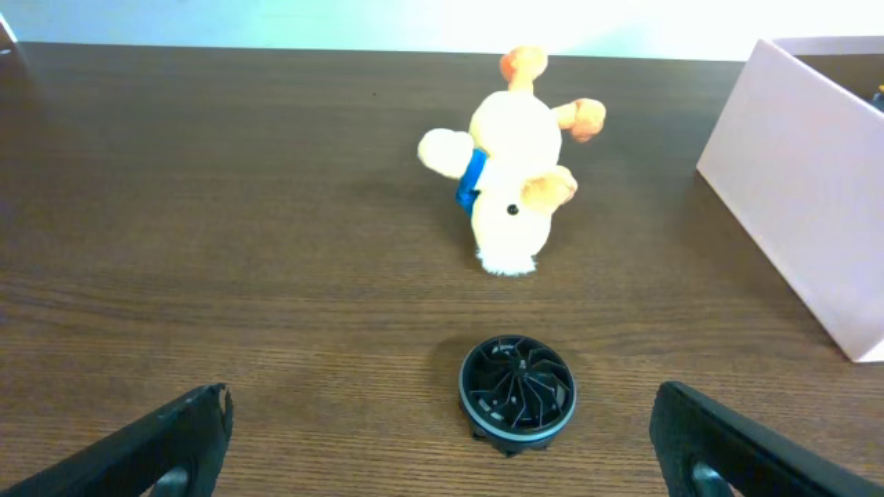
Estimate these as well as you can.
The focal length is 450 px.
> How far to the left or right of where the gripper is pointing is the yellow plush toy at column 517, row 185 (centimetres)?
4.4cm right
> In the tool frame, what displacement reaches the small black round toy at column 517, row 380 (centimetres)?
3.3cm right, 6.6cm down and 8.1cm forward
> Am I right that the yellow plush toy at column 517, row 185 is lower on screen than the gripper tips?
No
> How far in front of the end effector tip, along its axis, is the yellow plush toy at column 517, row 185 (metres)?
About 0.186m
